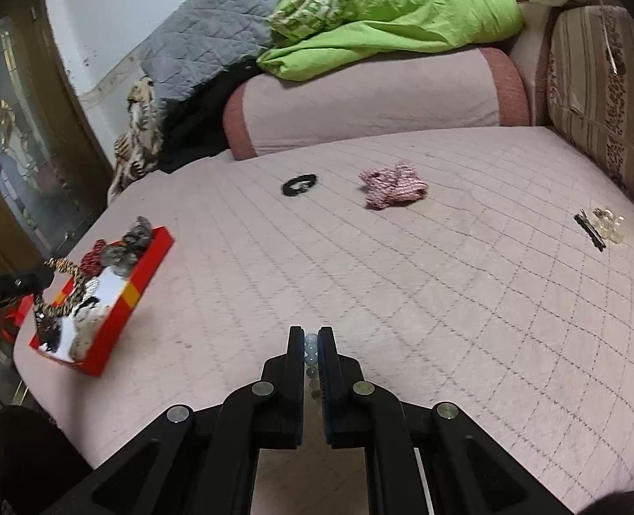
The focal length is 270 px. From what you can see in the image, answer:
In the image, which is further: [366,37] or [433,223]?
[366,37]

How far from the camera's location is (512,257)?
218 mm

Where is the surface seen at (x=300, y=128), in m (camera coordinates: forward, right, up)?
(0.611, -0.038, 0.315)

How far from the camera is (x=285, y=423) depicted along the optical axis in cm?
6.6

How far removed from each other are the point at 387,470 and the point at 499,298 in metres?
0.202

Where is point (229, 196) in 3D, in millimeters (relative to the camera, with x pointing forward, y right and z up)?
(490, -165, 117)

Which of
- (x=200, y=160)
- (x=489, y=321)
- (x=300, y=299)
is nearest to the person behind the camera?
(x=489, y=321)

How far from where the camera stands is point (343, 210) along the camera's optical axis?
0.354m

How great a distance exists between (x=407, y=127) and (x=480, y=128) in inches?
6.73

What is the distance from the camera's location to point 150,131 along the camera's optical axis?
2.486 ft

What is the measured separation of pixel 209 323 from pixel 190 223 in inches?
10.26

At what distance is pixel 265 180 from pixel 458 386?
1.503 ft

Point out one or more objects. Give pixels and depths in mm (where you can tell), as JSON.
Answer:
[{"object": "pale bead bracelet", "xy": [311, 350]}, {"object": "pink scrunchie", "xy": [393, 186], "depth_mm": 320}, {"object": "tray", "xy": [133, 299], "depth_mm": 309}, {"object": "pink bolster", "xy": [369, 99], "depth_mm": 535}, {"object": "black hair tie", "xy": [300, 184]}, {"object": "pink quilted bed", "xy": [400, 290], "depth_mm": 233}]

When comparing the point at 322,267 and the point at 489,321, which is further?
the point at 322,267

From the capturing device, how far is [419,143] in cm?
45.8

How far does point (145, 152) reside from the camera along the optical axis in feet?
2.634

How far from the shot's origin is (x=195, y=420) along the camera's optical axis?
0.062 metres

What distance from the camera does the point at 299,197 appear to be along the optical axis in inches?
16.09
